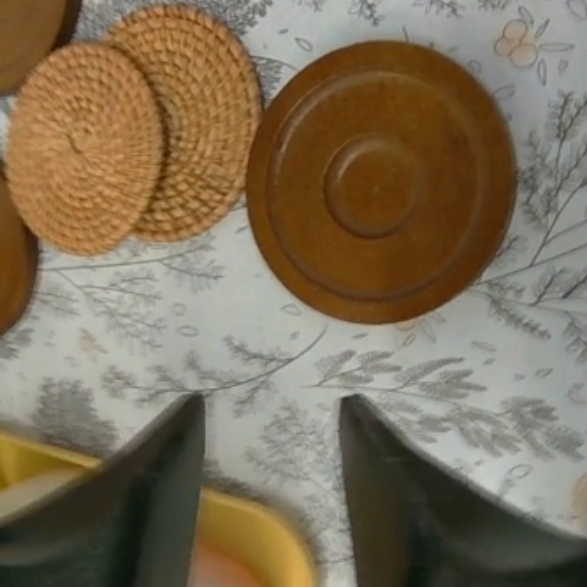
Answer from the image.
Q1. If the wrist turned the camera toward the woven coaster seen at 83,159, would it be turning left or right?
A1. left

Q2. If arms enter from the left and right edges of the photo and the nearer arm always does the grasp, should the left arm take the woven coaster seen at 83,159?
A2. yes

